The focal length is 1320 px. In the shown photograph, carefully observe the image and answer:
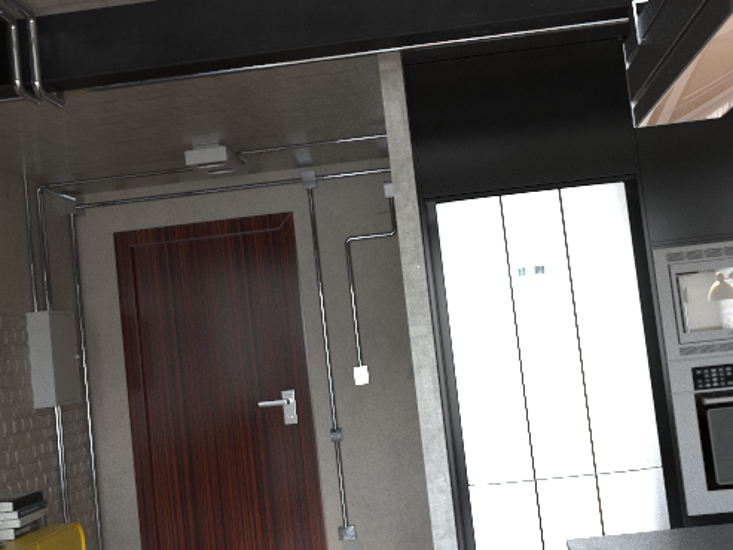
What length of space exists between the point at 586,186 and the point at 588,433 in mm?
919

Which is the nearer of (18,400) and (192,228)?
(18,400)

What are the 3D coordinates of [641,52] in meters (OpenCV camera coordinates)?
(0.35, -0.28, 1.67)

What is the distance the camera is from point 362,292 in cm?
801

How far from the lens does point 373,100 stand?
6.06m

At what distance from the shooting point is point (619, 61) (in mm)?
5004

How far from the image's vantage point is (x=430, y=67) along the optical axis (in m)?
5.06

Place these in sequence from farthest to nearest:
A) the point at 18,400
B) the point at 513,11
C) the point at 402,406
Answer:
the point at 402,406 > the point at 18,400 > the point at 513,11

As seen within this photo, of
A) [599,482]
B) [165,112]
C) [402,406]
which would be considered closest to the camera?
[599,482]

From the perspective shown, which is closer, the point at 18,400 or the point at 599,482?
the point at 599,482

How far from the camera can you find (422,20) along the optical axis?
12.8 feet

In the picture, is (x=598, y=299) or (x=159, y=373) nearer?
(x=598, y=299)

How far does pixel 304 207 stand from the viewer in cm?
806

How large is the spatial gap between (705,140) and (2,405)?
367 centimetres

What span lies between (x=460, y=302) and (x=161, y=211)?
11.6 ft

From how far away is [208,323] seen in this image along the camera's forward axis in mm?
8109

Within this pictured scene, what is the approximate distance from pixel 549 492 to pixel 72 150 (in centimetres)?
301

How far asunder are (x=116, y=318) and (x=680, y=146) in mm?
4225

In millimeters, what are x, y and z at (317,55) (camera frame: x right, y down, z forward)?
(-150, -668, 3972)

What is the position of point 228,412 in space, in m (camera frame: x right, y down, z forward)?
(-0.85, 0.84, 8.08)

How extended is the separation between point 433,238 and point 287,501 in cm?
303

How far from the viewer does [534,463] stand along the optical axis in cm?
496

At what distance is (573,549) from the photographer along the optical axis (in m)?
2.64
